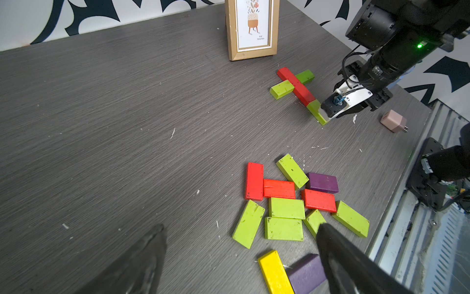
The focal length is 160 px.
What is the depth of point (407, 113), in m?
0.48
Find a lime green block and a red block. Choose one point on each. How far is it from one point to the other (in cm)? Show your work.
Lime green block: at (353, 221), depth ≈ 28.5 cm
Red block: at (319, 200), depth ≈ 28.9 cm
Difference in the image plane ≈ 6.6 cm
Depth difference = 28.9 − 28.5 = 0.4 cm
Distance = √(difference in the image plane² + depth difference²) = √(6.6² + 0.4²) = 6.6 cm
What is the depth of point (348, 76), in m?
0.32
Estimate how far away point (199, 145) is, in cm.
31.3
